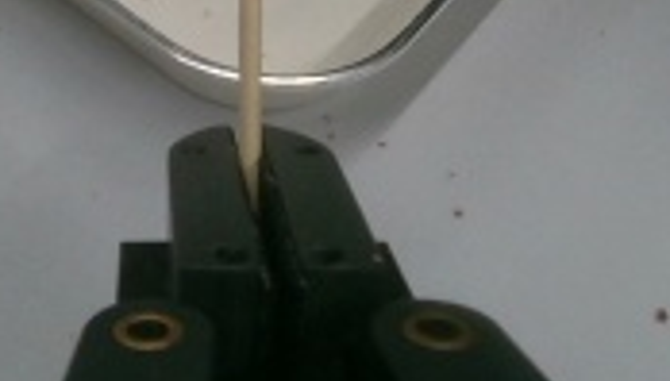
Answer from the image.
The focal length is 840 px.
1. Camera-to-spot at pixel [383, 302] range in m? Roughly is fine.
It's about 0.08 m away.
2. I'm trying to figure out if the spot at pixel [502, 1] or the spot at pixel [533, 290] is closer to the camera. Which?
The nearer one is the spot at pixel [533, 290].
3. Estimate how far the spot at pixel [383, 302] lies from the spot at pixel [575, 144] in the physical scene. Answer in m. Roughly is fine.
Straight line: 0.10 m.
4. distance camera the spot at pixel [429, 9]
Answer in m. Roughly is fine.
I'd estimate 0.15 m.
